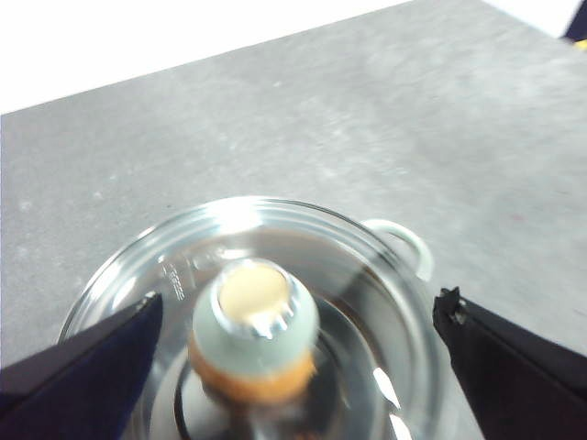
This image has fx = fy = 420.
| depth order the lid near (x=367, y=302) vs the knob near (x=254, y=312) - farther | the lid |
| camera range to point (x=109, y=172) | 52.9 cm |
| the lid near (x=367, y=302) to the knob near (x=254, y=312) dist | 14.2 cm |
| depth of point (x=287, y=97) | 64.4 cm |
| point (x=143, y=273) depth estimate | 30.4 cm |
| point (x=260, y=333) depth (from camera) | 21.1 cm |
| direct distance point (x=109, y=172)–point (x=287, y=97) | 28.1 cm |
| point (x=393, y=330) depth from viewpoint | 31.0 cm |
